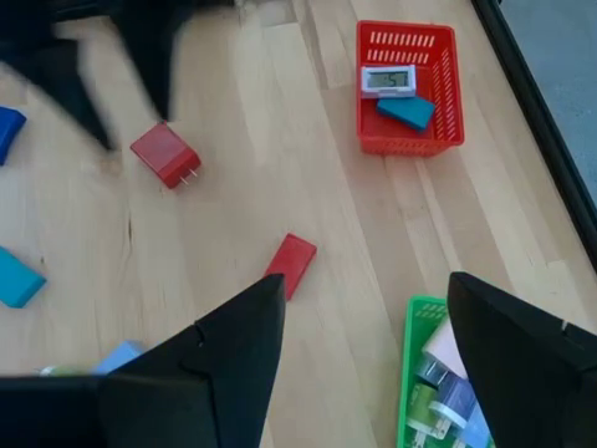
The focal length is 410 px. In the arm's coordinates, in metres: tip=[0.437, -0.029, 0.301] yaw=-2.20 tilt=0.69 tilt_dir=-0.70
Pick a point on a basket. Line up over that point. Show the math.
Basket: pixel (394, 44)
Spot straight below the gripper: (327, 340)
Offset right in the picture ≈ 0.076 m
Offset up in the picture ≈ 0.337 m
Picture right, in the arm's axes = (cos(yaw), sin(yaw)) = (cos(-2.20), sin(-2.20)) = (-0.589, -0.808)
Picture up, in the arm's axes = (-sin(yaw), cos(yaw)) = (0.808, -0.589)
Move = offset right × picture right + offset up × picture up = 0.076 × (-0.589, -0.808) + 0.337 × (0.808, -0.589) = (0.228, -0.260) m
New position = tip + move = (0.437, -0.029) + (0.228, -0.260) = (0.665, -0.289) m
Length of the move = √(0.228² + (-0.260)²) = 0.346 m
Lined up before moving (within 0.02 m)? 0.346 ≥ 0.02, so no
